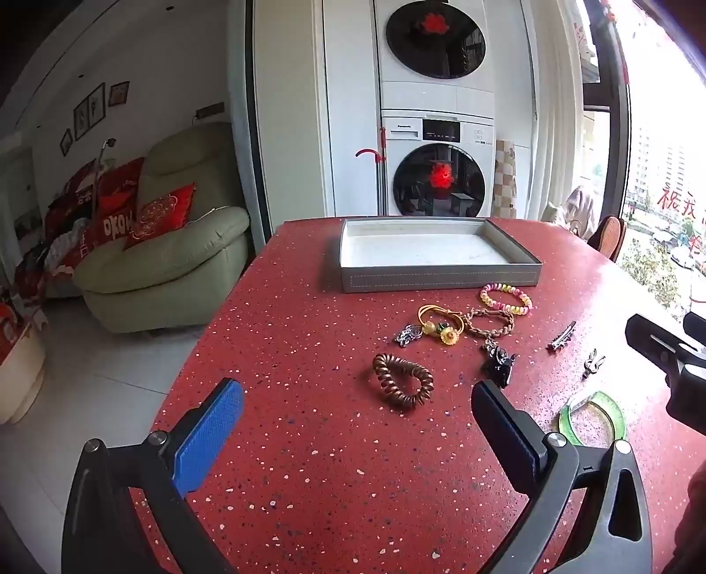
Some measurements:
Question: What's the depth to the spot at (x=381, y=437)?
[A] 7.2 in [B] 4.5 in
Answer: [A] 7.2 in

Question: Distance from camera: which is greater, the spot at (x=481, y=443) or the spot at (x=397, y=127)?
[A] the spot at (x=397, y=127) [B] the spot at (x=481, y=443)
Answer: [A] the spot at (x=397, y=127)

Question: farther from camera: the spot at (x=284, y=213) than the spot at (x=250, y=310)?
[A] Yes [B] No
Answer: [A] Yes

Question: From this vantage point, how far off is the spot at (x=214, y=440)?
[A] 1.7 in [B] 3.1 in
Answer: [B] 3.1 in

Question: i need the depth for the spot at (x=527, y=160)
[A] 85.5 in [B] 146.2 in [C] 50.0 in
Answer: [C] 50.0 in

